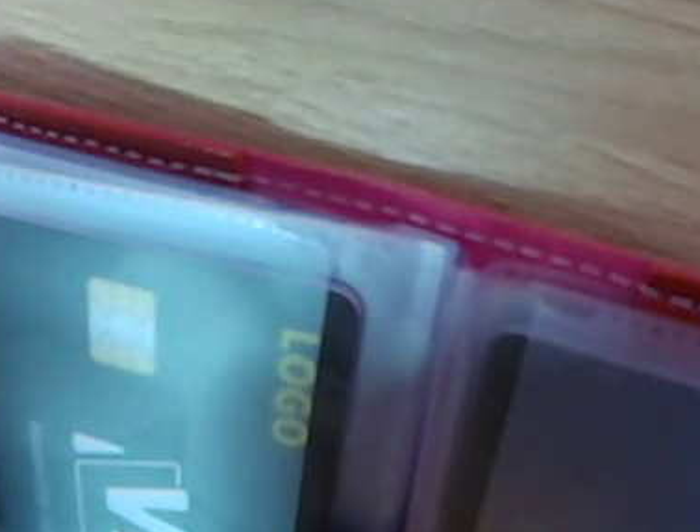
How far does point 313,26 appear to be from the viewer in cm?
7.7

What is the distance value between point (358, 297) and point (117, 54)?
0.132 feet

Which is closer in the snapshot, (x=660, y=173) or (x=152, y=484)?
(x=660, y=173)

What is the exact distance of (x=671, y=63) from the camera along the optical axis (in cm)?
6.5

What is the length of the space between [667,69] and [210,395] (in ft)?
0.20

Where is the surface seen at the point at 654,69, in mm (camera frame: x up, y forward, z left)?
(17, 66, -28)

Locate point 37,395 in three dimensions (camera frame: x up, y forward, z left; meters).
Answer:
(-0.018, 0.099, 0.042)

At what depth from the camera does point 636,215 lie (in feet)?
0.23

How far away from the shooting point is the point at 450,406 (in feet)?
0.27

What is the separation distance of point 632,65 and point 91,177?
59 mm

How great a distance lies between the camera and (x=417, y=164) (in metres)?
0.08

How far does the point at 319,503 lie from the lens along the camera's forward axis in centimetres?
9.1

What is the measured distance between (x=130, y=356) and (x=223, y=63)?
0.120 feet

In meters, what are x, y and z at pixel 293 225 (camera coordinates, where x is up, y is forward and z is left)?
(0.004, 0.079, 0.006)

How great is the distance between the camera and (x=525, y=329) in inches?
3.00

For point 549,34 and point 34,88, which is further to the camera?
point 34,88

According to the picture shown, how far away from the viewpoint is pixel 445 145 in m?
0.08

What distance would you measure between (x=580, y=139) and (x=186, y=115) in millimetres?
44

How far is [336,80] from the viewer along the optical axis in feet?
0.26

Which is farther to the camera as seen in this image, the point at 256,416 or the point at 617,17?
the point at 256,416
